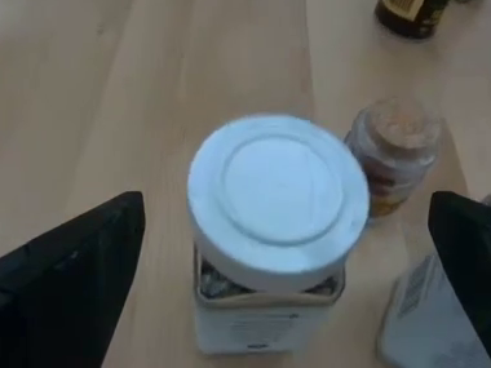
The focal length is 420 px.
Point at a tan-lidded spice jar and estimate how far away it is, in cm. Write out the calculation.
Location: (393, 140)
Opposite edges: (383, 101), (411, 191)
Apparent size = √((411 − 383)² + (191 − 101)²) = 94 px
True size ≈ 4.2 cm
Depth = focal length × true size / apparent size = 420 × 4.2 / 94 = 18.8 cm
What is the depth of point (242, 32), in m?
0.295
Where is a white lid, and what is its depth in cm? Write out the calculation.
Location: (278, 189)
Opposite edges: (189, 203), (367, 203)
Apparent size = 367 − 189 = 178 px
True size ≈ 4.3 cm
Depth = focal length × true size / apparent size = 420 × 4.3 / 178 = 10.1 cm
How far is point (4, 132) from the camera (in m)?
0.227
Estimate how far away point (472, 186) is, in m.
0.235
